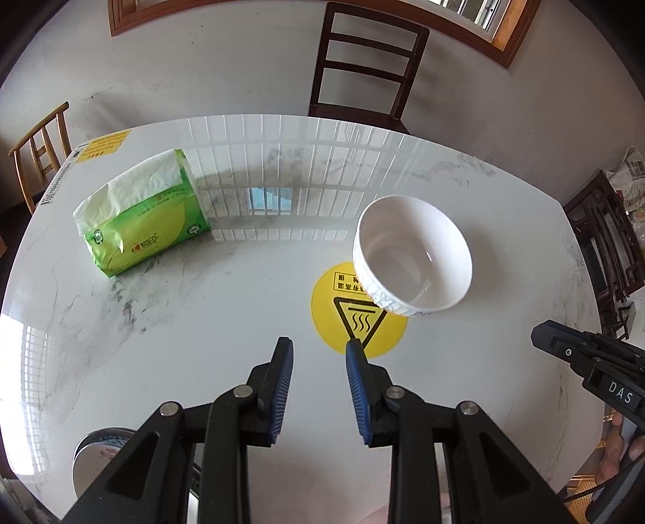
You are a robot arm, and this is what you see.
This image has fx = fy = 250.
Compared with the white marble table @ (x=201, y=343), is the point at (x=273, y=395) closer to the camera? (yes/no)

Yes

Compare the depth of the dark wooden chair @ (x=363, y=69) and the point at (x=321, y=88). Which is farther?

The point at (x=321, y=88)

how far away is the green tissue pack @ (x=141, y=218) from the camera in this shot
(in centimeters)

18.0 cm

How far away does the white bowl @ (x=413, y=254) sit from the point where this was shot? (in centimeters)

25.6 cm

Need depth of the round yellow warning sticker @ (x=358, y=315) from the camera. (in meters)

0.233 m

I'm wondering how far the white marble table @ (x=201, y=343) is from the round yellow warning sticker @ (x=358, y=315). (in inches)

5.9 in

